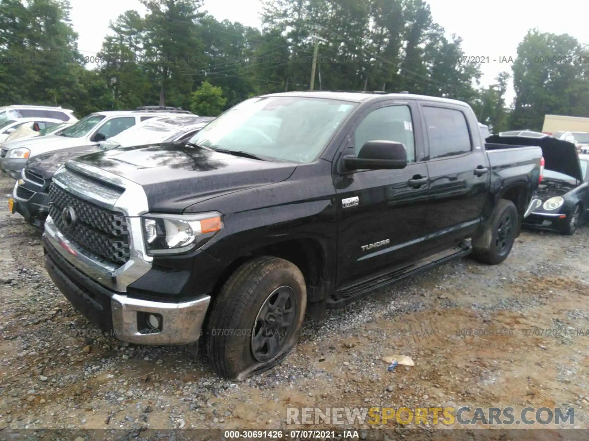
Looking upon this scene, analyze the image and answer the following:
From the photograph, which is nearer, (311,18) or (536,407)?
(536,407)

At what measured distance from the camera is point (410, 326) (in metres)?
3.97

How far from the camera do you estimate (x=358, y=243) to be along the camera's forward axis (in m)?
3.41

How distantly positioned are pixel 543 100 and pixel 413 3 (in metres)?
22.5

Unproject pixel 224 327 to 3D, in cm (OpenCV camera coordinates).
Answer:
(-43, 65, 271)

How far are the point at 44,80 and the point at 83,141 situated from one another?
2778 cm

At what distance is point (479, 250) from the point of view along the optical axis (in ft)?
18.2

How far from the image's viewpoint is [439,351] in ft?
11.7

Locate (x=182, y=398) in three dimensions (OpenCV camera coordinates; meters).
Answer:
(-0.70, 1.11, 2.78)

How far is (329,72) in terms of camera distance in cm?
4569

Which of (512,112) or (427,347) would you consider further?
(512,112)

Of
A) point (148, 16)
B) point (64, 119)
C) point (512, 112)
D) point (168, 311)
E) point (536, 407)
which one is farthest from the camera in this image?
point (512, 112)

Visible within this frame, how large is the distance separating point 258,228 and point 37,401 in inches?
65.6

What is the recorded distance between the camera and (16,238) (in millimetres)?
5691

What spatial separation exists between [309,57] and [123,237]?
46.2m

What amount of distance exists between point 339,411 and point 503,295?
9.59 ft

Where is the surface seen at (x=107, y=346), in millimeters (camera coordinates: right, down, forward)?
(-1371, 928, 3279)

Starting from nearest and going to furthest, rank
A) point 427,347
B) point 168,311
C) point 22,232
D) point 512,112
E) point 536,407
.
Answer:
1. point 168,311
2. point 536,407
3. point 427,347
4. point 22,232
5. point 512,112

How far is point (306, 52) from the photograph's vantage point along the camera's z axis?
4616cm

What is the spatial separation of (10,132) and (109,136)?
532 centimetres

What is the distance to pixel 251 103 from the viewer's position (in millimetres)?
4215

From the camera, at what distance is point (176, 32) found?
43.2 metres

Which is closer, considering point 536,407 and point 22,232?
point 536,407
